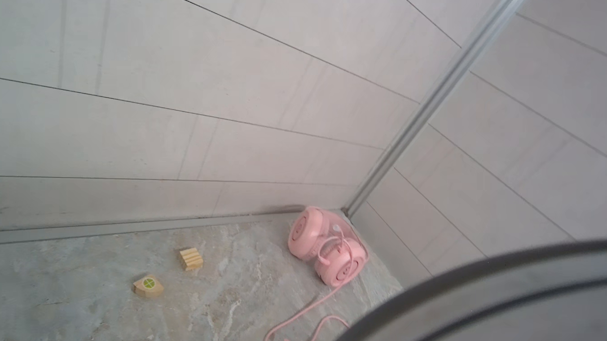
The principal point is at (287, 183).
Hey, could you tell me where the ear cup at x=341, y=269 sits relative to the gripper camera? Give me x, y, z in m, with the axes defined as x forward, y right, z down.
(0.579, 0.128, 0.120)
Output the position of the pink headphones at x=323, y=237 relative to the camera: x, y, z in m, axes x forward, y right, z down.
(0.582, 0.094, 0.063)
